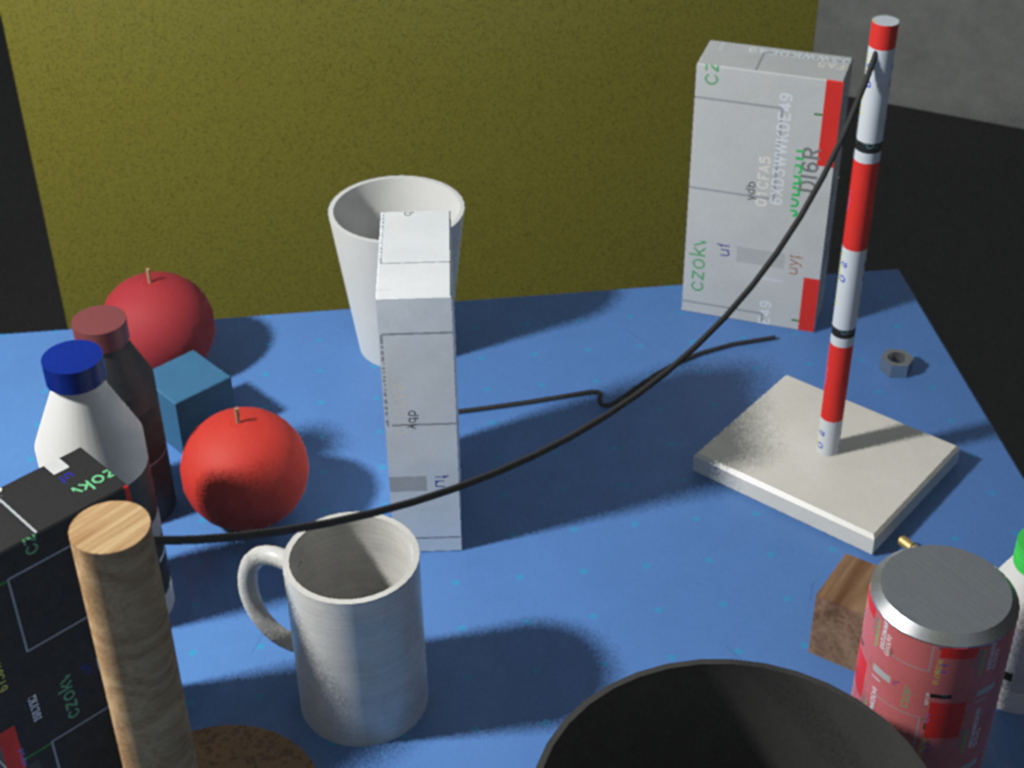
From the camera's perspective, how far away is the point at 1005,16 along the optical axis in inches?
119.97

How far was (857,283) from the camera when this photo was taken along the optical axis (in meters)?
0.882

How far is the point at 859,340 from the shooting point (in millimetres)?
1081

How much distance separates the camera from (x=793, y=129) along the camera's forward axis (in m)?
1.007

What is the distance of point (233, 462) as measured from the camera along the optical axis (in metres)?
0.885

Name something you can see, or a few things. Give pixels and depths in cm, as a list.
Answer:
- box [762, 180]: 103.5 cm
- can [937, 650]: 68.5 cm

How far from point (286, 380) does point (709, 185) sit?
1.024ft

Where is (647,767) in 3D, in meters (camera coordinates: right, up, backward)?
(0.064, -0.180, -0.738)

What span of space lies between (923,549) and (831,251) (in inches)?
83.00

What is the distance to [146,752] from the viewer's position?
0.530 meters

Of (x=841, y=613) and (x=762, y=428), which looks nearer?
(x=841, y=613)

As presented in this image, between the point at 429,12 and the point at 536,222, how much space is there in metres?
0.226

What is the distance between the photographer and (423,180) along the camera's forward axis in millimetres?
1053

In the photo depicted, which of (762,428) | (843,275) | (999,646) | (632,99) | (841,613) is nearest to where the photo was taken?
(999,646)

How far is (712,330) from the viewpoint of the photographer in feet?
2.525

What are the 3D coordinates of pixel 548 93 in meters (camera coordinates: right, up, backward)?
(0.032, 0.251, -1.357)

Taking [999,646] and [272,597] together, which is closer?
[999,646]

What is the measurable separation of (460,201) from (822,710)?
1.491 feet
